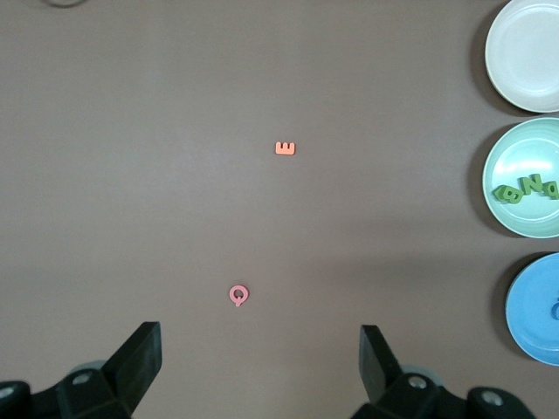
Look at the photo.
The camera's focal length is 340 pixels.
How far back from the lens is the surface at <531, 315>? 58.2 centimetres
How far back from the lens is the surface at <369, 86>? 57.6 centimetres
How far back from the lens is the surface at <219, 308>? 61.2 centimetres
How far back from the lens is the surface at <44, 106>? 59.8 centimetres
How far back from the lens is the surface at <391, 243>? 59.2 centimetres
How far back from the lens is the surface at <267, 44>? 57.8 centimetres
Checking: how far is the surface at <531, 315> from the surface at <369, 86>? 48.5 centimetres
